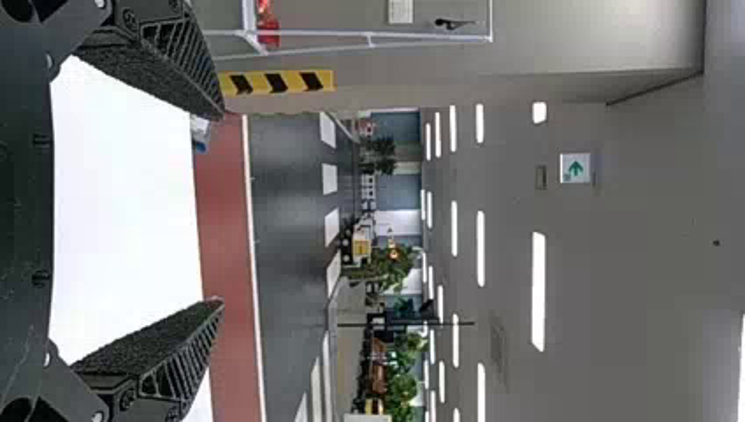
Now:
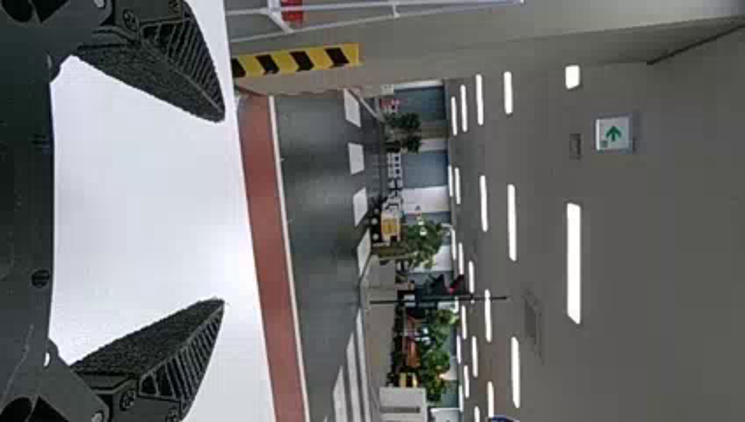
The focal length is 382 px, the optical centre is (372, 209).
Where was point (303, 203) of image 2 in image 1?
[273, 223]
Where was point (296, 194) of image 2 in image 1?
[266, 214]
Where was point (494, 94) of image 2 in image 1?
[467, 123]
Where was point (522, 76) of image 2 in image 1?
[494, 109]
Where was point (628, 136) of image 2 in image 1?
[589, 171]
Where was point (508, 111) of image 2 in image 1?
[480, 140]
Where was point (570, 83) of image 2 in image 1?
[537, 118]
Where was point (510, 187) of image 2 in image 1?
[480, 213]
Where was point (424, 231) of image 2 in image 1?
[395, 254]
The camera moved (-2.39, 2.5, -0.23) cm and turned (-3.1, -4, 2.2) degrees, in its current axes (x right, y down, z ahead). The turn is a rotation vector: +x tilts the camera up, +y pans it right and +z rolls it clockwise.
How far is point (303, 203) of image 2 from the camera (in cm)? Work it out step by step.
In image 1: (273, 223)
Lens distortion: small
Without the rotation = (273, 223) rotated by (3.1, 4, -2.2) degrees = (301, 205)
Shift in x = 301 - 303 = -2 px, too small to triangulate
Depth ~ 373.2 cm
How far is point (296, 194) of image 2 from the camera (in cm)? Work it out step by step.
In image 1: (266, 214)
Lens distortion: small
Without the rotation = (266, 214) rotated by (3.1, 4, -2.2) degrees = (294, 197)
Shift in y = 197 - 194 = 3 px, too small to triangulate
Depth ~ 349.4 cm
